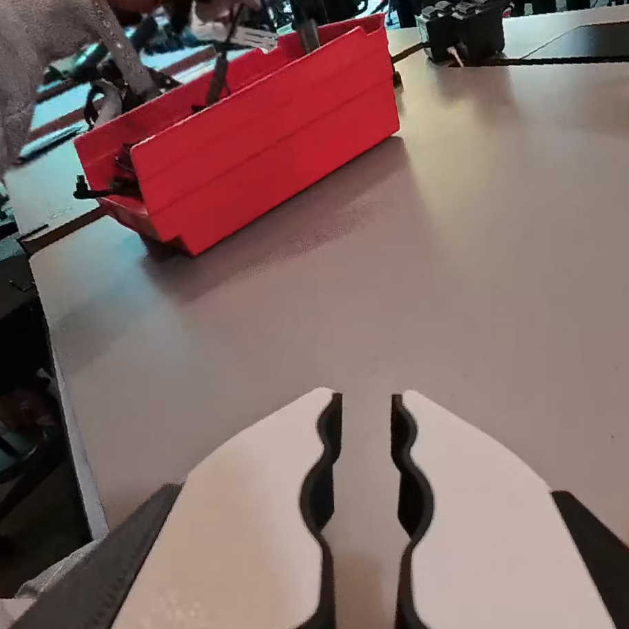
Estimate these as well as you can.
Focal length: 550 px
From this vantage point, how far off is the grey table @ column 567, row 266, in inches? The depth is 12.4 inches.
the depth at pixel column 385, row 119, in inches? I'd estimate 24.3 inches.
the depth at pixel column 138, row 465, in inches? I'd estimate 12.2 inches.
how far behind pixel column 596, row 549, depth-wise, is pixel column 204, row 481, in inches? Just about 0.8 inches.
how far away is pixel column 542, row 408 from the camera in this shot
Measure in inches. Close to 9.1 inches.
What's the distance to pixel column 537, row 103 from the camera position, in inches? Around 22.1 inches.
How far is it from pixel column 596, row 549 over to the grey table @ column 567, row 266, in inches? 10.6 inches
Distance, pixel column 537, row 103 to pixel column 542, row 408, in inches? roughly 16.6 inches
